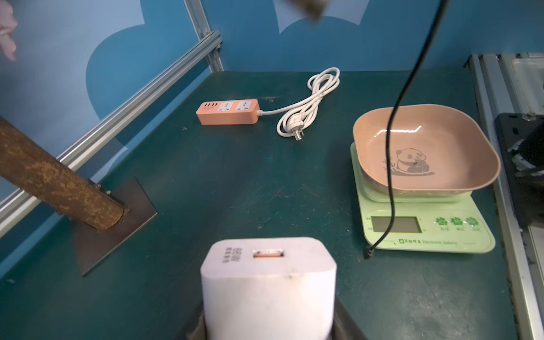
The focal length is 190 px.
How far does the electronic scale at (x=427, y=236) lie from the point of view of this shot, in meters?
0.223 m.
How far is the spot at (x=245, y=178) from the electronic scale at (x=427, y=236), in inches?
10.6 in.
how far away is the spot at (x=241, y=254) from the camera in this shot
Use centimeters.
7.4 cm.
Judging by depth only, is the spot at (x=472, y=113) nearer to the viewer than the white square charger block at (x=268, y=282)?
No.
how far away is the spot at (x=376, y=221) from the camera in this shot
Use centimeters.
24.1 cm.
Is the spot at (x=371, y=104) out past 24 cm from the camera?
Yes.
